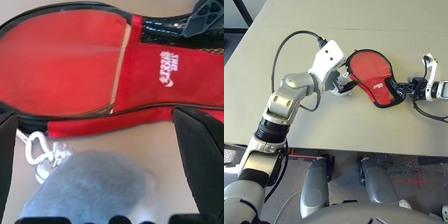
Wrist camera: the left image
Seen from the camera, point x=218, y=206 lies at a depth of nine centimetres.
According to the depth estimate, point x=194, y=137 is eleven centimetres from the camera.
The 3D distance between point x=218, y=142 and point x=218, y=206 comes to two centimetres.
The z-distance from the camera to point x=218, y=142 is nine centimetres.
